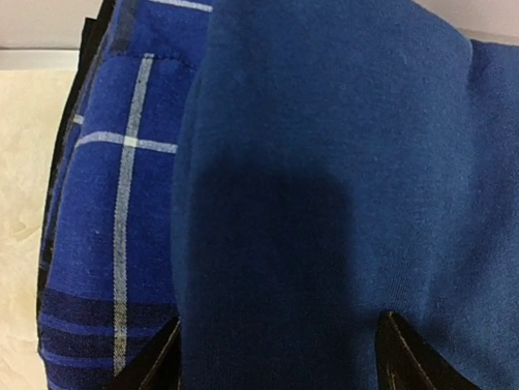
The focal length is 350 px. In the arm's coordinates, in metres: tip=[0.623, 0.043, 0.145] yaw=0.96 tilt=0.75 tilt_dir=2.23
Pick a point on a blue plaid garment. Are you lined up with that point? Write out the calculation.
Blue plaid garment: pixel (105, 298)
Spot straight below the gripper: (285, 334)
Gap right in the image: about -0.052 m
Gap up in the image: about 0.010 m
Image right, in the arm's axes = (cos(yaw), sin(yaw)) = (cos(0.96), sin(0.96)) = (0.574, 0.819)
Image up, in the arm's axes = (-sin(yaw), cos(yaw)) = (-0.819, 0.574)
Move = gap right * image right + gap up * image up = -0.052 * (0.574, 0.819) + 0.010 * (-0.819, 0.574) = (-0.038, -0.037) m
New position = tip + move = (0.623, 0.043) + (-0.038, -0.037) = (0.585, 0.006) m
Distance to move = sqrt((-0.038)^2 + (-0.037)^2) = 0.053 m
Lined up (within 0.02 m)? 0.053 >= 0.02, so no
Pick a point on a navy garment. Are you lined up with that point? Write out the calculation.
Navy garment: pixel (376, 159)
Spot straight below the gripper: (285, 334)
Gap right in the image: about 0.027 m
Gap up in the image: about 0.051 m
Image right, in the arm's axes = (cos(yaw), sin(yaw)) = (cos(0.96), sin(0.96)) = (0.574, 0.819)
Image up, in the arm's axes = (-sin(yaw), cos(yaw)) = (-0.819, 0.574)
Move = gap right * image right + gap up * image up = 0.027 * (0.574, 0.819) + 0.051 * (-0.819, 0.574) = (-0.026, 0.051) m
New position = tip + move = (0.623, 0.043) + (-0.026, 0.051) = (0.597, 0.094) m
Distance to move = sqrt((-0.026)^2 + 0.051^2) = 0.057 m
Lined up (within 0.02 m)? 0.057 >= 0.02, so no
